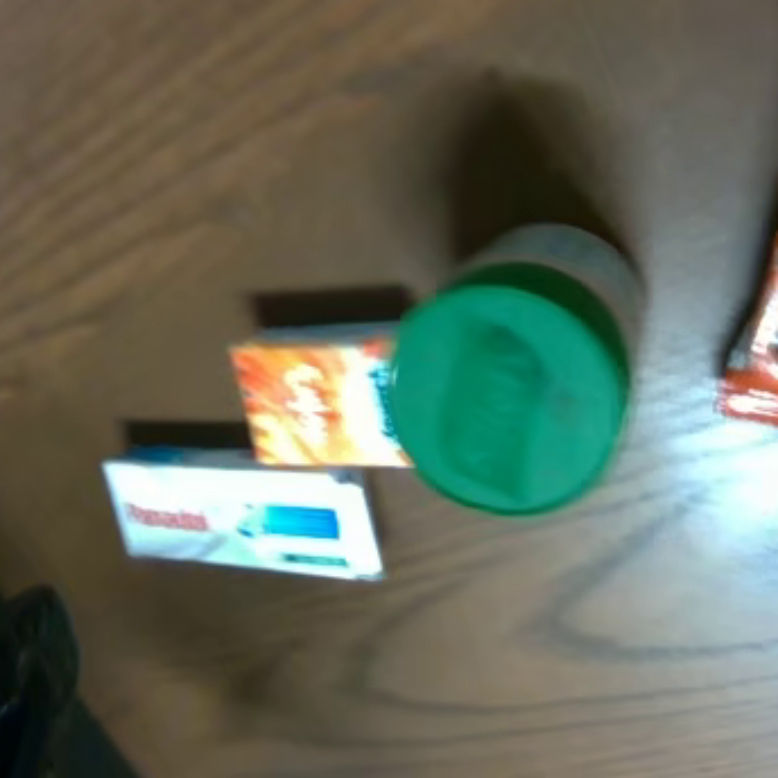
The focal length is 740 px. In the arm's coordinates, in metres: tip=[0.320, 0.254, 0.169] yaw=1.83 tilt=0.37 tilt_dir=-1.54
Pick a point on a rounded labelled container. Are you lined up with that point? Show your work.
Rounded labelled container: at (519, 344)
Going straight down, the gripper lands at: (571, 382)
Gap right in the picture ≈ -0.013 m
Gap up in the picture ≈ 0.008 m
Picture right, in the arm's axes = (cos(yaw), sin(yaw)) = (cos(1.83), sin(1.83)) = (-0.256, 0.967)
Picture up, in the arm's axes = (-sin(yaw), cos(yaw)) = (-0.967, -0.256)
Move = gap right * picture right + gap up * picture up = -0.013 * (-0.256, 0.967) + 0.008 * (-0.967, -0.256) = (-0.004, -0.015) m
New position = tip + move = (0.320, 0.254) + (-0.004, -0.015) = (0.316, 0.239) m
Length of the move = sqrt((-0.004)^2 + (-0.015)^2) = 0.016 m
Lined up (within 0.02 m)? 0.016 < 0.02, so yes
